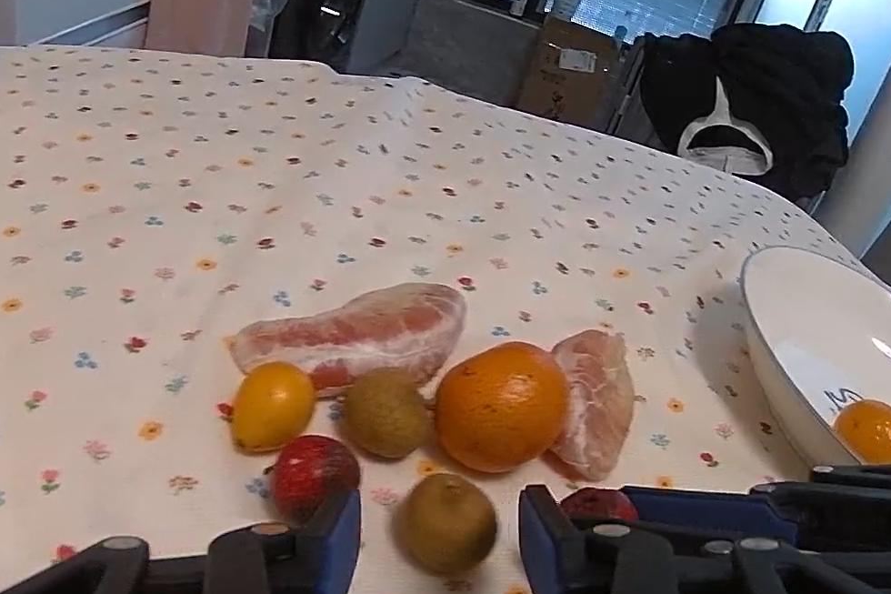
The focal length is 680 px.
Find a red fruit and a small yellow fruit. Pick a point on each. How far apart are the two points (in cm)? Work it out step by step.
Red fruit: pixel (315, 465), depth ≈ 17.7 cm
Small yellow fruit: pixel (275, 395), depth ≈ 19.6 cm
Difference in the image plane ≈ 2.3 cm
Depth difference = 19.6 - 17.7 = 1.9 cm
Straight-line distance = sqrt(difference in the image plane^2 + depth difference^2) = sqrt(2.3^2 + 1.9^2) = 3.0 cm
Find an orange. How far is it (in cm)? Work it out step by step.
Position in the image: (503, 404)
Edge pixels: (439, 438), (564, 377)
Size in pixels = sqrt((564 - 439)^2 + (438 - 377)^2) = 139 px
Real size ≈ 4.5 cm
Depth = focal length * real size / size in pixels = 680 * 4.5 / 139 = 22.0 cm
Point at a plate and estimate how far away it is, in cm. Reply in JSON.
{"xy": [831, 337], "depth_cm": 34.6}
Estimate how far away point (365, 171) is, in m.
0.34
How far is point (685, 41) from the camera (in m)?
1.17
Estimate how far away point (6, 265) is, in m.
0.23
